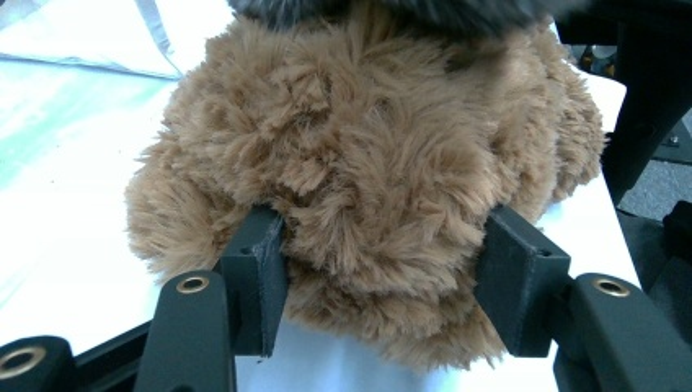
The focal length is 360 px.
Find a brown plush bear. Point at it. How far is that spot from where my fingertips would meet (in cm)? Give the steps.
Where the fingertips would meet: pixel (376, 219), depth ≈ 11.4 cm
Brown plush bear: pixel (368, 187), depth ≈ 7.9 cm
Ahead = object depth - fingertip depth = 7.9 - 11.4 = -3.5 cm
Right of the fingertips ≈ -0.5 cm
Down from the fingertips ≈ -0.9 cm
Distance = √(ahead² + right² + down²) = √((-3.5)² + (-0.5)² + (-0.9)²) = 3.6 cm
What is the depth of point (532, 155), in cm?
9.6
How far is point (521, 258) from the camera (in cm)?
7.1
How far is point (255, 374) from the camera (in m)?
0.151
